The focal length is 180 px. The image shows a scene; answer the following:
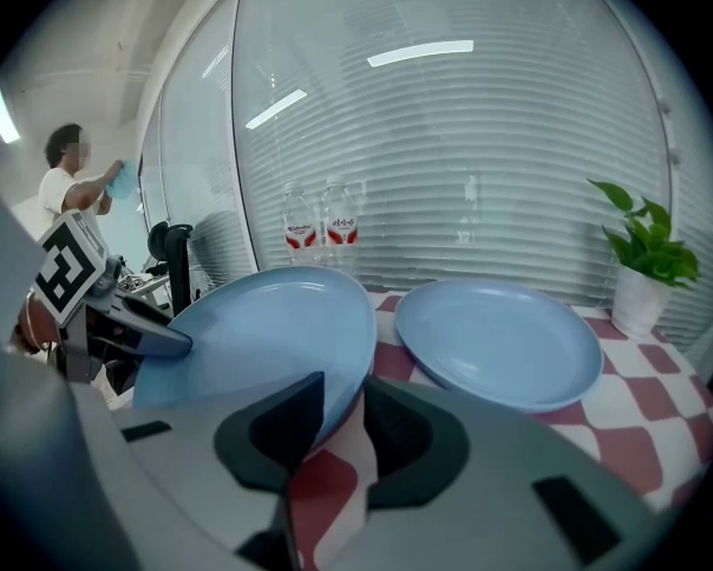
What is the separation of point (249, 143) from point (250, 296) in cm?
49.6

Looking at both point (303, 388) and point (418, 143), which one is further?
point (418, 143)

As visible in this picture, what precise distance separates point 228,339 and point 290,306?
3.24 inches

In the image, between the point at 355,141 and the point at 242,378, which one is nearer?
the point at 242,378

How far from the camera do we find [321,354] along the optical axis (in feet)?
0.470

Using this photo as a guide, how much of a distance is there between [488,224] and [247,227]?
626mm

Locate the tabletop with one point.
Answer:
[649,427]

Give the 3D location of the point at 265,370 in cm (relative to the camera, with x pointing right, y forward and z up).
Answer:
(-8.4, 14.2, -7.8)

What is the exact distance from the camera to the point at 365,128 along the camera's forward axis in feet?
0.934

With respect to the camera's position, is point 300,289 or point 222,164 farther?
point 222,164

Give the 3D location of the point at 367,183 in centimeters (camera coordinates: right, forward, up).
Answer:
(2.4, 33.2, 20.4)

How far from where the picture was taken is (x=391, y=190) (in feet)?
1.049

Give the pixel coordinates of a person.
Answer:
(72, 183)

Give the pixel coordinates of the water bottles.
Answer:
(341,231)

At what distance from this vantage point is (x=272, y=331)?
0.171 meters

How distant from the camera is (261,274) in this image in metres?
0.209

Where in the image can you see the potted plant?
(643, 242)

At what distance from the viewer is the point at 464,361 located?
0.536ft

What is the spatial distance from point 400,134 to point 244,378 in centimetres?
42.9

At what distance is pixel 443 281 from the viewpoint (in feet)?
0.928

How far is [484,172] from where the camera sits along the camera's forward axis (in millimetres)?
240
